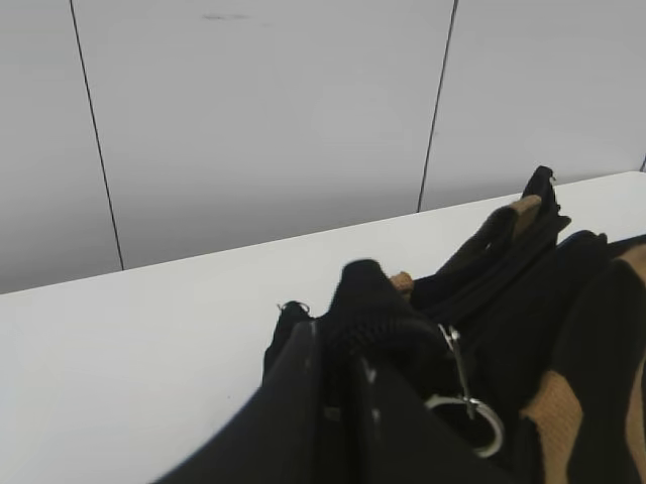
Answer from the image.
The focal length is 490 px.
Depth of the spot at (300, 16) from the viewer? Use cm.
51.6
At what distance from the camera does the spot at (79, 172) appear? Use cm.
51.9
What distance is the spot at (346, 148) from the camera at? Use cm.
61.6
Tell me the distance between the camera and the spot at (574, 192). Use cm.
72.3
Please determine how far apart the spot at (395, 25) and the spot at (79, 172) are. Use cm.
37.6
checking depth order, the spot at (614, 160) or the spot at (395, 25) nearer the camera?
spot at (395, 25)
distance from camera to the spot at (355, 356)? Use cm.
9.8
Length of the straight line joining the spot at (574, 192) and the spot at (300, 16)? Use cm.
47.0
